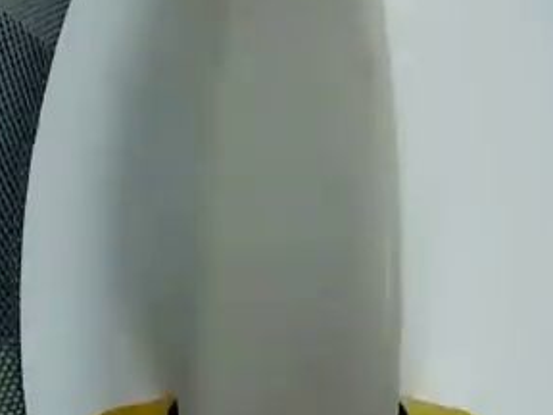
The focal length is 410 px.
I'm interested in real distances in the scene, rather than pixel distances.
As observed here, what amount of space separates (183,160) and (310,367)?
0.268 feet

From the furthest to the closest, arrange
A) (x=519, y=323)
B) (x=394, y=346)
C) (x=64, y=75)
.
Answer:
(x=64, y=75) > (x=519, y=323) > (x=394, y=346)

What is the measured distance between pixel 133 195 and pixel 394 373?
0.100 meters

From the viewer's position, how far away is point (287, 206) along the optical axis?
3.68 inches

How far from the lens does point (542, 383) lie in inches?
4.62

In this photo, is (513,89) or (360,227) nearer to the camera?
(360,227)

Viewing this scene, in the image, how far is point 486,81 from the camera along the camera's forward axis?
0.458 feet

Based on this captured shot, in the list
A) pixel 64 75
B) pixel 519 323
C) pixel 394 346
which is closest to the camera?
pixel 394 346

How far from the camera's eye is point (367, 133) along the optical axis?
0.316 feet

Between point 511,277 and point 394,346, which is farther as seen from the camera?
point 511,277

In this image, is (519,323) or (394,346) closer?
(394,346)

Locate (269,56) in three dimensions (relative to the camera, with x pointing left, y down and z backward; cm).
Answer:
(0.2, -3.9, -10.1)

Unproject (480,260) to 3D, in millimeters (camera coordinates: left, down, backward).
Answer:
(-71, 18, -127)

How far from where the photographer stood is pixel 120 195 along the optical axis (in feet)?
0.437

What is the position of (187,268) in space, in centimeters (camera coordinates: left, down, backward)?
(2.9, 1.9, -12.8)

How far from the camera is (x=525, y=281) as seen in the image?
0.125 metres

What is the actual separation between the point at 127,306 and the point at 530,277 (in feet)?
0.466

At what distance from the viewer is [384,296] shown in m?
0.089

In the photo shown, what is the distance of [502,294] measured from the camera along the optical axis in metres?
0.124

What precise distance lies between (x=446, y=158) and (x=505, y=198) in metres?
0.027

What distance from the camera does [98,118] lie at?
13.9 cm

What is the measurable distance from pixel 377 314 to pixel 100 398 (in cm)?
9.9

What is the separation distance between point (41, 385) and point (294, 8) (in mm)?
151
